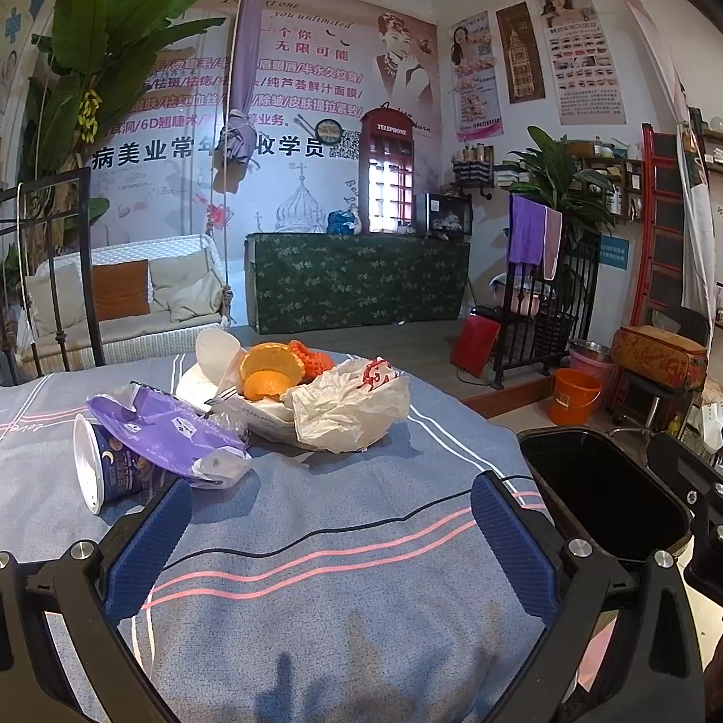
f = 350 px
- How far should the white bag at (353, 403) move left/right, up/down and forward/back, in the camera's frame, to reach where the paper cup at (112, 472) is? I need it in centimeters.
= left: 20.4, then down: 5.7, then back: 6.4
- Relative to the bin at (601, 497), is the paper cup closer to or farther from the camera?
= closer
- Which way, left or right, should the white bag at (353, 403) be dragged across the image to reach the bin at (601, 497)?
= right
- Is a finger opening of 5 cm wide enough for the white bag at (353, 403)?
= nope
